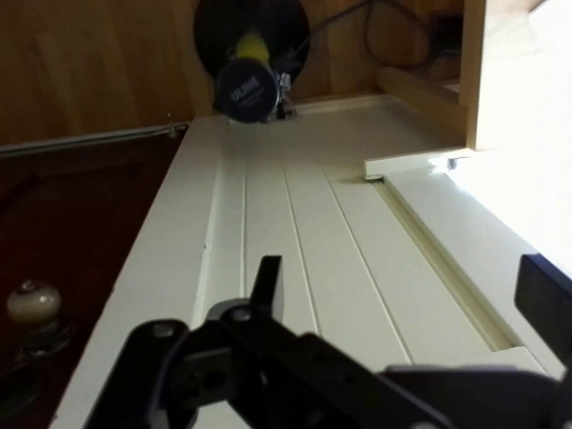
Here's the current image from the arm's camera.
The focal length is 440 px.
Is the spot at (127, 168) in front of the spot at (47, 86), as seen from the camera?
Yes
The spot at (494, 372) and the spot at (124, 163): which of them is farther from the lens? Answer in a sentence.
Of the two, the spot at (494, 372) and the spot at (124, 163), the farther is the spot at (124, 163).
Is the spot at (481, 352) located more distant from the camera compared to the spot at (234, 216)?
No
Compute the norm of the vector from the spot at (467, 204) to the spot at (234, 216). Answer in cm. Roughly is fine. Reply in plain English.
Straight-line distance, the spot at (467, 204) to the spot at (234, 216): 38 cm.
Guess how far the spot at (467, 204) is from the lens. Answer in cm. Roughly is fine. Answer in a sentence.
Measured from the camera, the spot at (467, 204) is 67 cm away.
